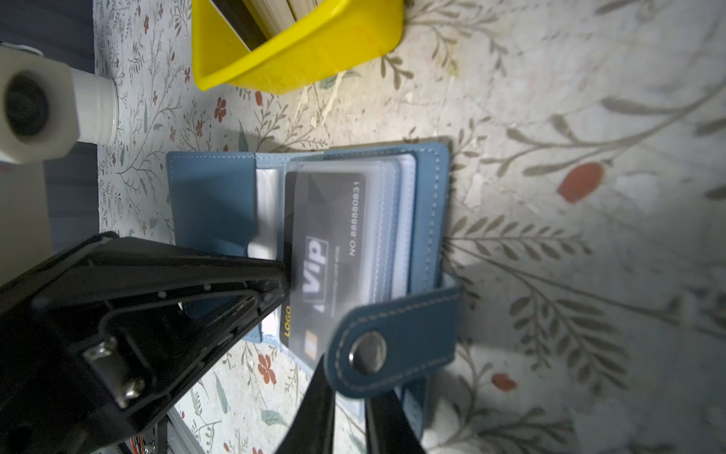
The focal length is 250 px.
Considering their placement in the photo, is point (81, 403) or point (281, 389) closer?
point (81, 403)

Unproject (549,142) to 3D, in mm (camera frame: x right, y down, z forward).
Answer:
(57, -22, 73)

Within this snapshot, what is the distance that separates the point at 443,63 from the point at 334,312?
0.306ft

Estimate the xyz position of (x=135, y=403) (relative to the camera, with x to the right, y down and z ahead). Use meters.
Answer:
(-0.078, 0.061, 0.091)

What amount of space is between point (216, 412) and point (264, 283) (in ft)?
0.552

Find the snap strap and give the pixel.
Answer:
[392,341]

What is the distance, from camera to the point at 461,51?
86 mm

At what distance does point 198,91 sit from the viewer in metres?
0.204

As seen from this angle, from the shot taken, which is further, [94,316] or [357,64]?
[357,64]

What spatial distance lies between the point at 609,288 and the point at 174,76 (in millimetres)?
316

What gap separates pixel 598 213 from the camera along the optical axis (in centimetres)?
6.7

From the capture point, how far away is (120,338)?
9.0cm

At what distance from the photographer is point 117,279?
0.088m

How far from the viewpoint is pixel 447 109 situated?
8.9 centimetres

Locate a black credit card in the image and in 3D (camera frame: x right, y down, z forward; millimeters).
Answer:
[326,251], at (-10, 10, 99)

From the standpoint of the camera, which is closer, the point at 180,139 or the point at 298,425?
the point at 298,425

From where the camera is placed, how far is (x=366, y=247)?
0.088 metres

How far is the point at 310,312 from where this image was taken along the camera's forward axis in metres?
0.107

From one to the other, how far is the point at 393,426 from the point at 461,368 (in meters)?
0.038
